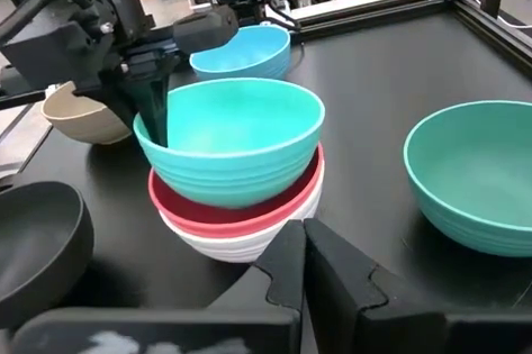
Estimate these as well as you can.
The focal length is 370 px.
> I need the image direction: is the white bowl at column 243, row 241 up or down from the turquoise bowl at column 232, row 141 in this shot?
down
> Is the turquoise bowl at column 232, row 141 narrow enough for a parallel gripper with a 8 inches stroke?
yes
